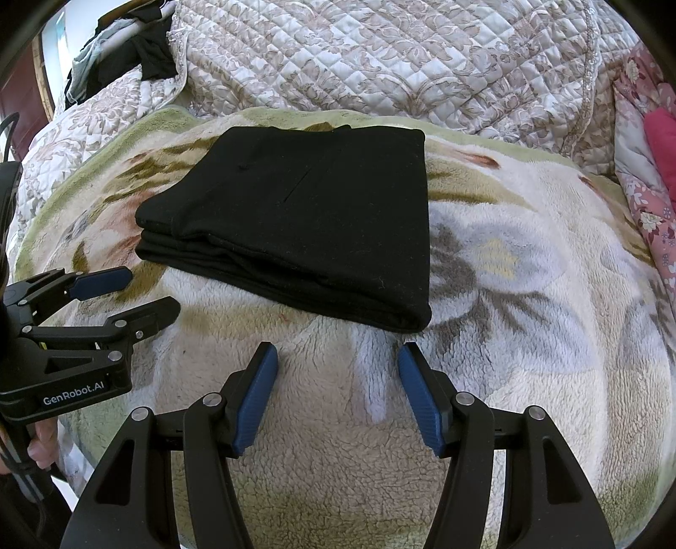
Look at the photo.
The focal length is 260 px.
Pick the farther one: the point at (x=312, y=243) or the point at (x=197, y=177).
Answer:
The point at (x=197, y=177).
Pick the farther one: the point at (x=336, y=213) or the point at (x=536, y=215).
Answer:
The point at (x=536, y=215).
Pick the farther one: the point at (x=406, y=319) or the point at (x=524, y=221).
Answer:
The point at (x=524, y=221).
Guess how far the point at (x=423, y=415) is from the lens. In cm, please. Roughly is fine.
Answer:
8 centimeters.
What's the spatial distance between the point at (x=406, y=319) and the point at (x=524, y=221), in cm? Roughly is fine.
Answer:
15 centimeters.
